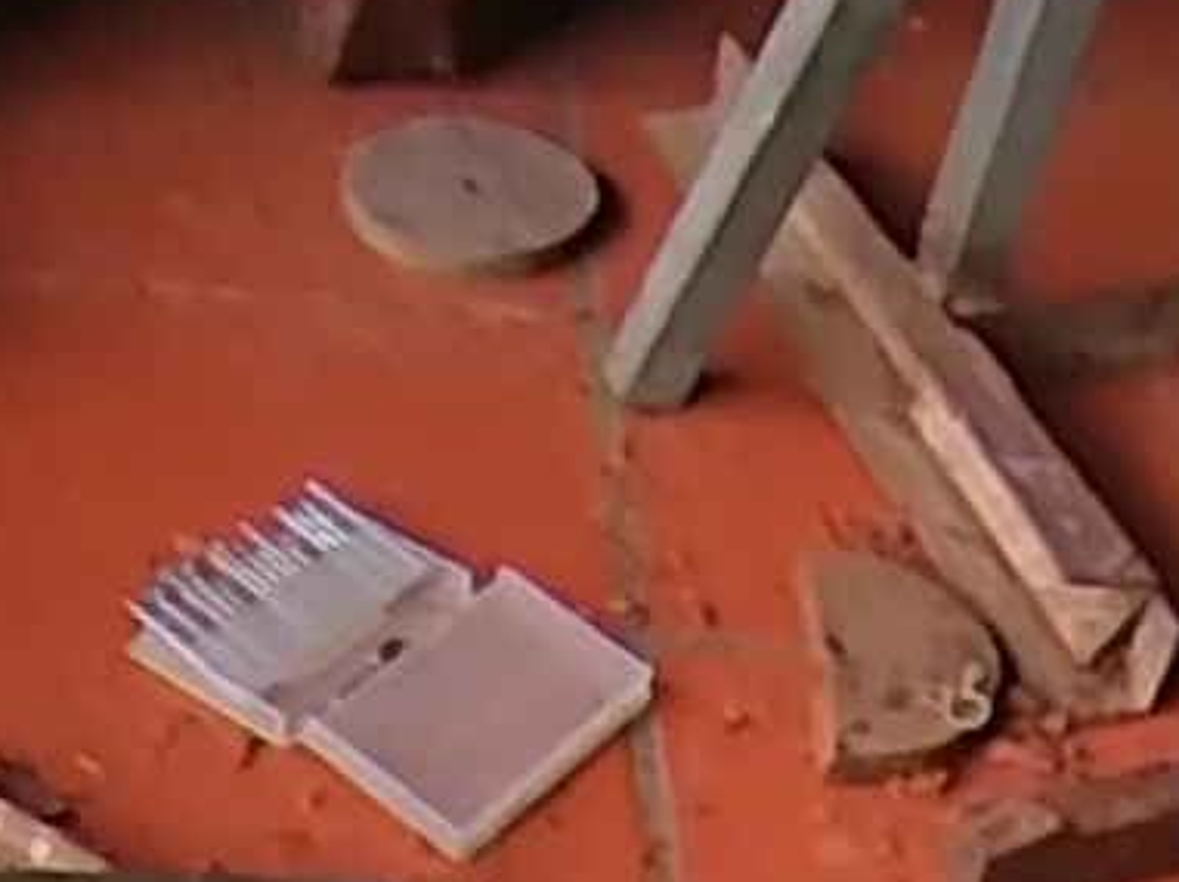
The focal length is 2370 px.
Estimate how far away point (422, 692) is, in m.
0.715
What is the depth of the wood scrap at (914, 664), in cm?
74.0
